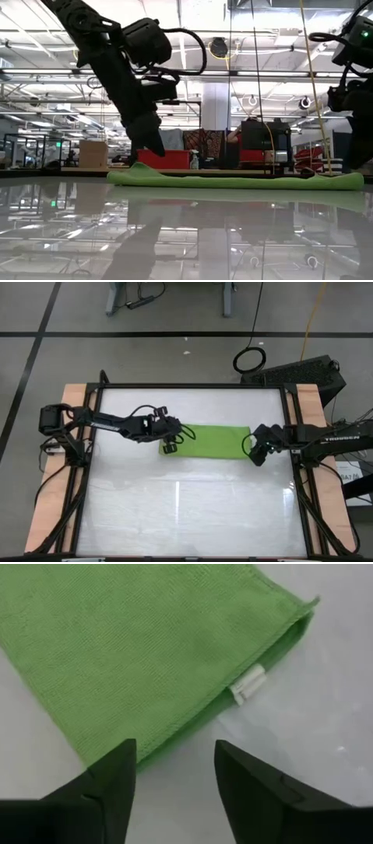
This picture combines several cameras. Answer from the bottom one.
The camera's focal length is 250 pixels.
| jaw alignment to the small white tag near (248,683) | 0.044 m to the right, then 0.017 m up |
| TCP approach offset of the small white tag near (248,683) | 0.042 m |
